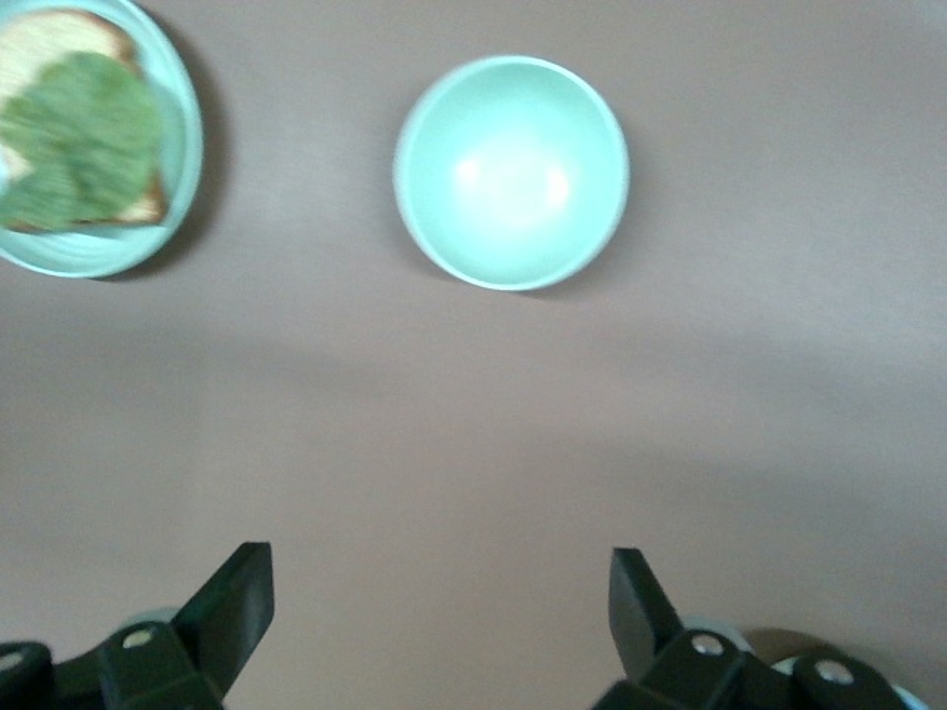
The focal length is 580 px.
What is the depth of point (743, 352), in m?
0.401
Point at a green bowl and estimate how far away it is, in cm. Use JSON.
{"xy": [514, 166], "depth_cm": 38.5}
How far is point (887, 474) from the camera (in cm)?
40.6
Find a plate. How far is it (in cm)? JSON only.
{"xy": [104, 250], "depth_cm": 42.1}
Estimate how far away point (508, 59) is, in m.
0.334
